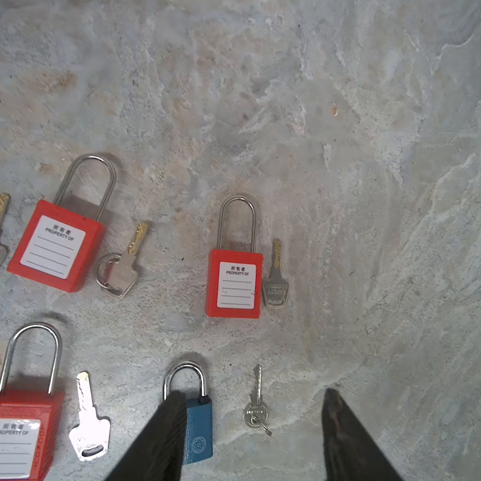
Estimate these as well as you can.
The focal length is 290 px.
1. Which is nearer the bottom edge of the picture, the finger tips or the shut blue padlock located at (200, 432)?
the shut blue padlock located at (200, 432)
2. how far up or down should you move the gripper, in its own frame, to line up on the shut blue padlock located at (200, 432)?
11.1 cm down
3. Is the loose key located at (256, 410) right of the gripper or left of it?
right
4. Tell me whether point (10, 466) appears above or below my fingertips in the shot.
below
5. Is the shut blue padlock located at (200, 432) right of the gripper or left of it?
left
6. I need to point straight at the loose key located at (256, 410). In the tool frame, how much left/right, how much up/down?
1.0 cm right and 12.1 cm down
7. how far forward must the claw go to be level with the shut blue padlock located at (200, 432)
6.3 cm
